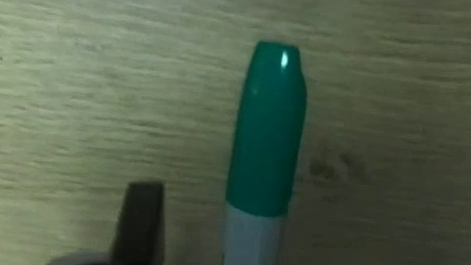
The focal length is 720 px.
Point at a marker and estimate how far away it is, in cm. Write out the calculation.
Position in the image: (261, 168)
Edge pixels: (227, 180), (291, 192)
Apparent size = √((291 − 227)² + (192 − 180)²) = 65 px
Real size ≈ 2.0 cm
Distance from the camera = focal length × real size ÷ apparent size = 720 × 2.0 ÷ 65 = 22.2 cm
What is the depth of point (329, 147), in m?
0.23
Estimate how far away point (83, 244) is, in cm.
23.8
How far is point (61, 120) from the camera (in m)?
0.23
